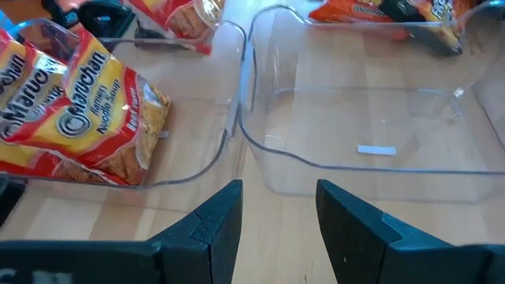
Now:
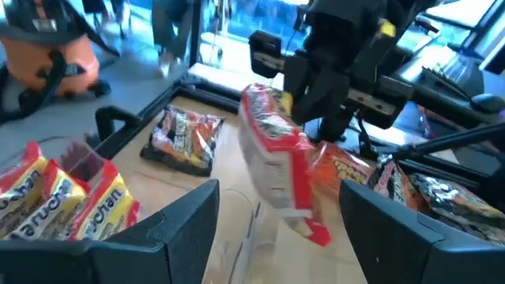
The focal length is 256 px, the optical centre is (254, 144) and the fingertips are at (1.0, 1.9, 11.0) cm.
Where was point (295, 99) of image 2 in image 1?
out of view
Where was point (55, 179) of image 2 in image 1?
[35, 56]
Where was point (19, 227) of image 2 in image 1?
[14, 98]
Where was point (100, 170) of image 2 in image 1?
[77, 45]
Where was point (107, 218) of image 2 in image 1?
[98, 81]
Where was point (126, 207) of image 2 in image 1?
[117, 71]
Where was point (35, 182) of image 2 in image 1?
[21, 68]
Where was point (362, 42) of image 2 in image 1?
out of view
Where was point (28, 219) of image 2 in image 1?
[19, 91]
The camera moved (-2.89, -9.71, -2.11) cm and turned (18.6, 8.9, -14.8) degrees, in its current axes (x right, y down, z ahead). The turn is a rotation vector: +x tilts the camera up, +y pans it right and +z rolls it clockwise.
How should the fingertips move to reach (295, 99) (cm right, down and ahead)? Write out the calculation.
Same point in image 1: out of view, so can't triangulate
Depth ~ 27.2 cm
Right of the camera = (x - centre x) * depth / focal length = (295 - 254) * 27.2 / 256 = 4.4 cm
Down from the camera = (y - centre y) * depth / focal length = (99 - 144) * 27.2 / 256 = -4.8 cm
From the fingertips = (right, down, depth) - fingertips = (4.4, -4.8, 27.2) - (1.0, 1.9, 11.0) = (3.4, -6.7, 16.2) cm
Is that point where the fingertips would close? no
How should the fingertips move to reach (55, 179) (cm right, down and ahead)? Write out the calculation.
Same point in image 1: (35, 56)
Lens distortion: small
Without the rotation = (35, 56) rotated by (-18.6, -8.9, 14.8) degrees = (5, 76)
Shift in y = 76 - 179 = -103 px
Pixels from centre = 76 - 144 = -68 px
Depth = (focal length * move down - pixels from centre * move ahead) / shift = (256 * (-9.71) - (-68) * (-2.11)) / (-103) = (-2485.76 - 143.48) / (-103) = -2629.24 / (-103) = 25.5 cm
Right of the camera ~ -20.1 cm
Down from the camera ~ 3.5 cm
From the fingertips = (right, down, depth) - fingertips = (-20.1, 3.5, 25.5) - (1.0, 1.9, 11.0) = (-21.1, 1.6, 14.5) cm
Is that point where the fingertips would close? no
